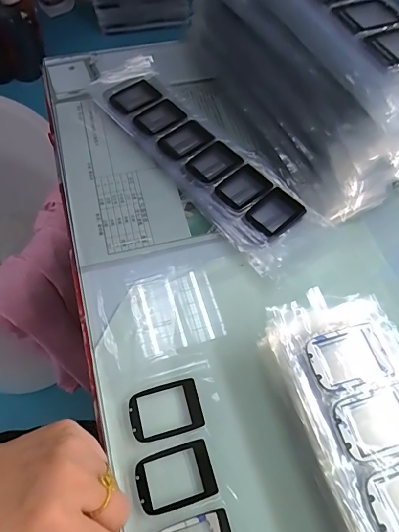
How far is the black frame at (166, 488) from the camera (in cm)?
25.8
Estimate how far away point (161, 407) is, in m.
0.276
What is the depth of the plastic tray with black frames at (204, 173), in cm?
38.9
